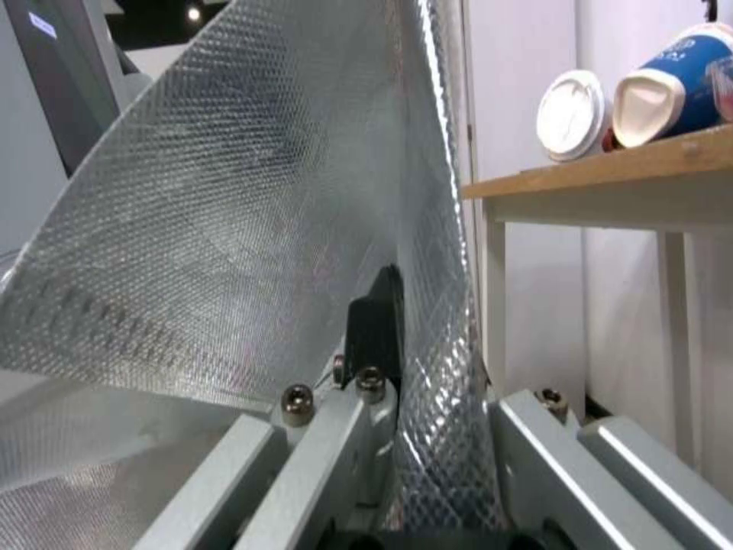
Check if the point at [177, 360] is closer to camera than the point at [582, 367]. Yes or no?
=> Yes.
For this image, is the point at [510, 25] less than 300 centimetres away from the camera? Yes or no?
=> Yes.
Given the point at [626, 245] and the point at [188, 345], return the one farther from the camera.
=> The point at [626, 245].
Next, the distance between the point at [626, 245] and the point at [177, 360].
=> Approx. 135.7 centimetres.
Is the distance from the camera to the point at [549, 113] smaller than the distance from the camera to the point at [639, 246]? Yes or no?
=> Yes.
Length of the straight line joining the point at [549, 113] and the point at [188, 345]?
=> Approx. 48.2 centimetres.
